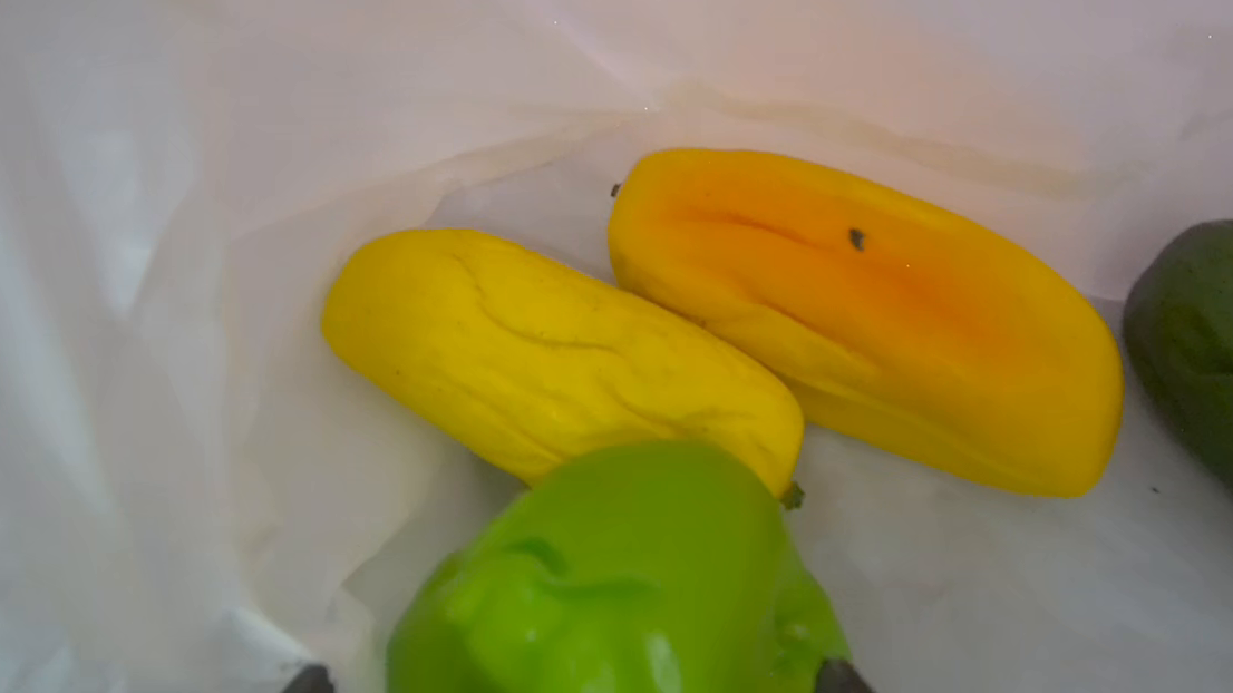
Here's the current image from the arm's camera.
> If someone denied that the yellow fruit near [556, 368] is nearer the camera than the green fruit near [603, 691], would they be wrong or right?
Right.
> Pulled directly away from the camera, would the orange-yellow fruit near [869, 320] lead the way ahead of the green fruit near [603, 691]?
Yes.
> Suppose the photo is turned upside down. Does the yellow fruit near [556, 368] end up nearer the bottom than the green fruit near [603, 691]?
Yes.
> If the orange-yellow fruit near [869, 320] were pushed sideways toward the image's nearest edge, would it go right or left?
Right.
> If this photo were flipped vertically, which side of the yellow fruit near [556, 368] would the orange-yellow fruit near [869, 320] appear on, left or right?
Right.
